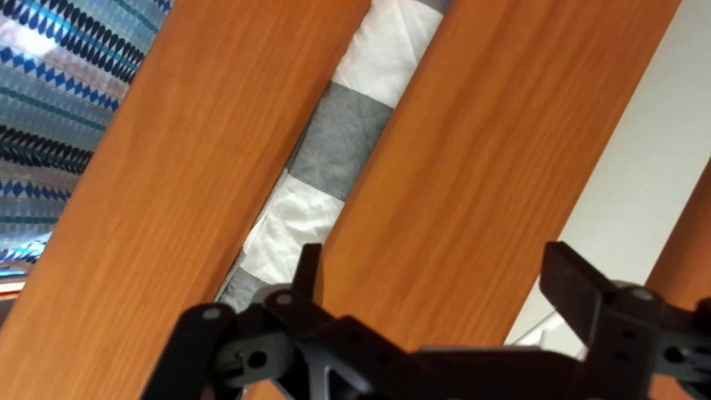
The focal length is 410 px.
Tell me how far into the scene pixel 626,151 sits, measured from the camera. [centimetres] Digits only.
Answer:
28.5
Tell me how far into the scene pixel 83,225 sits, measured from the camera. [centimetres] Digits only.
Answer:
30.7
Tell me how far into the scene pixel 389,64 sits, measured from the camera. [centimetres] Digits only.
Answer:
30.9
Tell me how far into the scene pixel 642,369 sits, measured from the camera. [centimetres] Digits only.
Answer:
8.0
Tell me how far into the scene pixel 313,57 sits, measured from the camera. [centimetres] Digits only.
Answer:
29.7
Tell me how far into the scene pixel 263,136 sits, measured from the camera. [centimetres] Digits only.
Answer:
29.5
